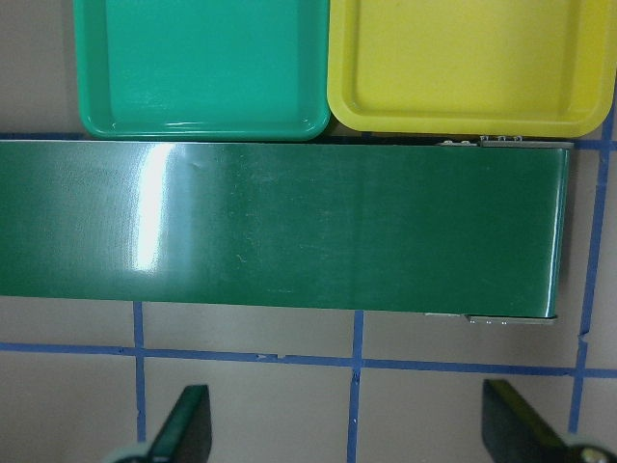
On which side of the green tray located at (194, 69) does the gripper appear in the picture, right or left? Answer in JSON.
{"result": "right"}

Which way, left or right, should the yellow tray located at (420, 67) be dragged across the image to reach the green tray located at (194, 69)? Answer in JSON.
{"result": "left"}

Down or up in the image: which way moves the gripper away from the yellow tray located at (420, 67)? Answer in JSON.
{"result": "down"}

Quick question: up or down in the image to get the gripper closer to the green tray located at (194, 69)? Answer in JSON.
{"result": "up"}

